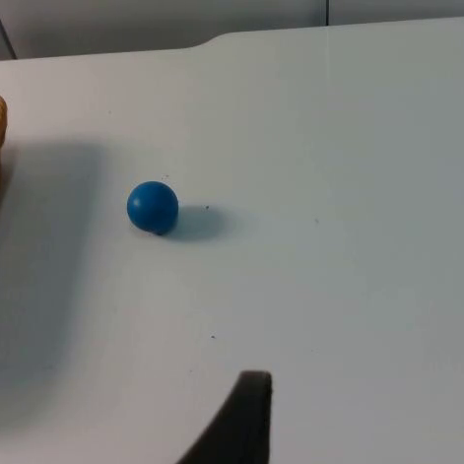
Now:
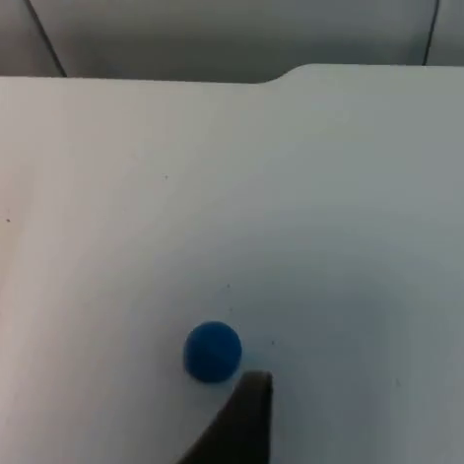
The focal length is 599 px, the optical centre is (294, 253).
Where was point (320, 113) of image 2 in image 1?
[238, 66]
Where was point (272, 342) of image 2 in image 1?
[207, 207]
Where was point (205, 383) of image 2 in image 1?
[150, 239]
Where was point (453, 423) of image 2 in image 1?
[366, 240]
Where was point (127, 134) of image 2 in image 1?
[75, 93]
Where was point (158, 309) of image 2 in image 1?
[106, 197]
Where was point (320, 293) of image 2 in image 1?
[247, 173]
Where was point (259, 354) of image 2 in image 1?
[196, 216]
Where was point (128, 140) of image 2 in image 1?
[76, 96]
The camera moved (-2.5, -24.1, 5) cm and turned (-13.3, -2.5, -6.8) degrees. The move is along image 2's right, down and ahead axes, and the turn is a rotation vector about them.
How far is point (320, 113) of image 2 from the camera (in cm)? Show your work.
In image 1: (238, 66)
Lens distortion: small
Corrected for the turn = (238, 66) rotated by (13.3, 2.5, 6.8) degrees = (293, -105)
Shift in y = -105 - 113 = -218 px
Pixels from centre = -105 - 253 = -358 px
Depth = (focal length * move down - pixels from centre * move ahead) / shift = (599 * (-24.1) - (-358) * 5) / (-218) = (-14435.9 - (-1790)) / (-218) = -12645.9 / (-218) = 58.0 cm
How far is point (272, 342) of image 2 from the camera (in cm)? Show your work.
In image 1: (207, 207)
Lens distortion: small
Corrected for the turn = (207, 207) rotated by (13.3, 2.5, 6.8) degrees = (245, 54)
Shift in y = 54 - 342 = -288 px
Pixels from centre = 54 - 253 = -199 px
Depth = (focal length * move down - pixels from centre * move ahead) / shift = (599 * (-24.1) - (-199) * 5) / (-288) = (-14435.9 - (-995)) / (-288) = -13440.9 / (-288) = 46.7 cm
